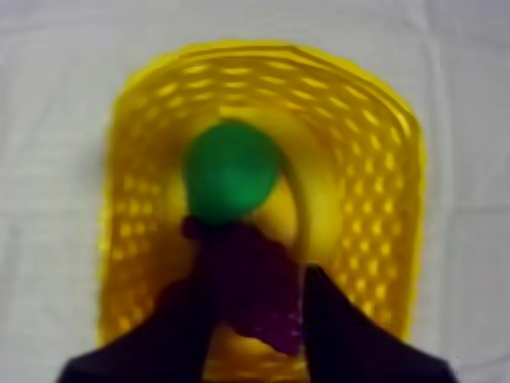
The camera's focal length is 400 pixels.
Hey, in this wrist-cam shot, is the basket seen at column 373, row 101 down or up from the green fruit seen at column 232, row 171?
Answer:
up
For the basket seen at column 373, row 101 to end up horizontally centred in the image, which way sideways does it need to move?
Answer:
left
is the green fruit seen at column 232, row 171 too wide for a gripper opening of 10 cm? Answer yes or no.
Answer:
no
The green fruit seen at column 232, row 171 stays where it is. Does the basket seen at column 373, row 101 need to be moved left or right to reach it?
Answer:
left
